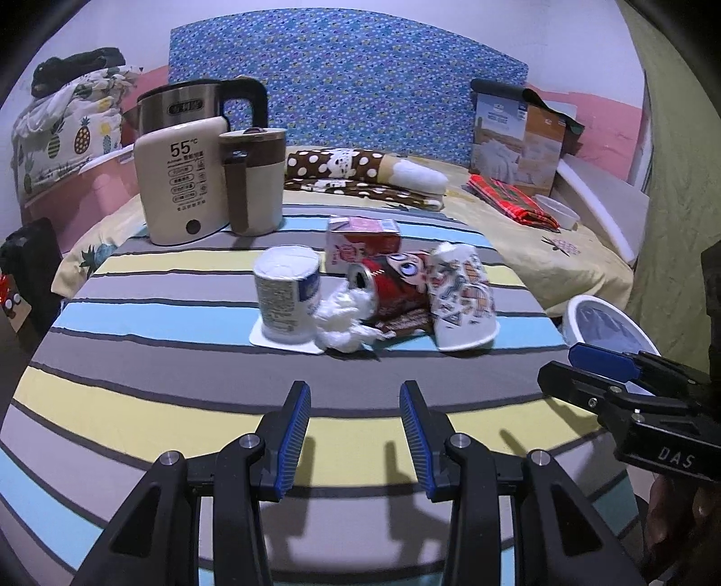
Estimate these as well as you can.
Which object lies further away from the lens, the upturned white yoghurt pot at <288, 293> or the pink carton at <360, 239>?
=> the pink carton
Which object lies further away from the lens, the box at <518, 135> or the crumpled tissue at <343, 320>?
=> the box
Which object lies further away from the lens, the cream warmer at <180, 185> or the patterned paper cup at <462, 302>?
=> the cream warmer
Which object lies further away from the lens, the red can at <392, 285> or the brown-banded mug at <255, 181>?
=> the brown-banded mug
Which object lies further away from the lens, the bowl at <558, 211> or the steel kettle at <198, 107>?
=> the bowl
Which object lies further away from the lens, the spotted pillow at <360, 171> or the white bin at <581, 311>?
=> the spotted pillow
